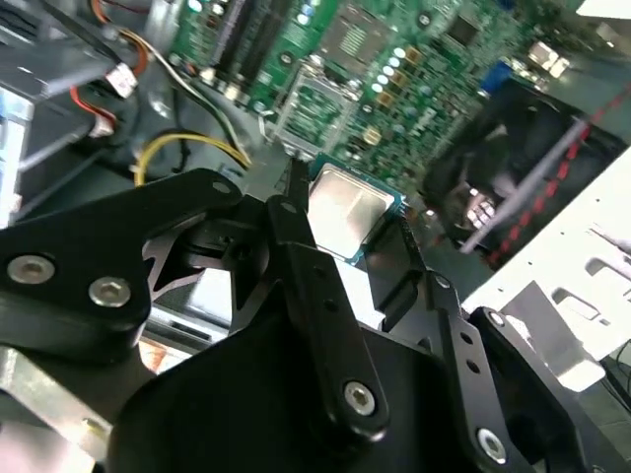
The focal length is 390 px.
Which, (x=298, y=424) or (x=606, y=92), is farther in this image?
(x=606, y=92)

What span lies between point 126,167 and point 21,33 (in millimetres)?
119

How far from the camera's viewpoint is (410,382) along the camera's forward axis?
0.264ft

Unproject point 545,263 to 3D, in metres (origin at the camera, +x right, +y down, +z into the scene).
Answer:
(0.123, 0.016, 0.206)

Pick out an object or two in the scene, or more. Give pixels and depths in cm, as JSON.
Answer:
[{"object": "cpu", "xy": [344, 210], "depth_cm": 15.0}]

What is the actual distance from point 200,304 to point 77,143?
0.143 meters

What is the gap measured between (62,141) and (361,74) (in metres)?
0.213

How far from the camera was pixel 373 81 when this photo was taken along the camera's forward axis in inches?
12.04

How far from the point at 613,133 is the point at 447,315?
0.545ft

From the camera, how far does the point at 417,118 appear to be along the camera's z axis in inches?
12.69

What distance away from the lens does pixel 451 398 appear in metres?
0.076

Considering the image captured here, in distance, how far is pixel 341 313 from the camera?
0.081 metres

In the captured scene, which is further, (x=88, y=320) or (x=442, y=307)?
(x=442, y=307)

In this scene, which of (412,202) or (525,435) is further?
(412,202)

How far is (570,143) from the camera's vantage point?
18.6 cm

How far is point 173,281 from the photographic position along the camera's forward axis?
103 mm

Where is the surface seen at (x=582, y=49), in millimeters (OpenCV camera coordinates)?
(177, -121, 255)

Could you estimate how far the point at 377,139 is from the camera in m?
0.327
